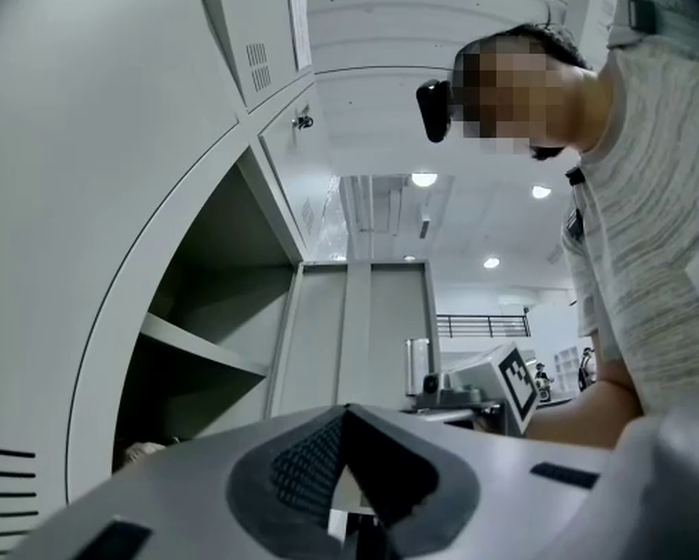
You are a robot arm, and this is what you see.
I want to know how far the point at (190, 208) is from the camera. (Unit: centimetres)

The depth is 13.8 cm.

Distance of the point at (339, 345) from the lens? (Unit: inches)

12.3 in from the camera.

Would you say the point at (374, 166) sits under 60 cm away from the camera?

no

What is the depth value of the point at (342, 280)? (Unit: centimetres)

The point at (342, 280) sits about 37.7 cm away.

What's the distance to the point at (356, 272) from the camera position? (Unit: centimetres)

About 37.9 cm from the camera.

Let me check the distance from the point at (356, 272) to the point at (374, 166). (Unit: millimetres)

That's roughly 1272 mm.

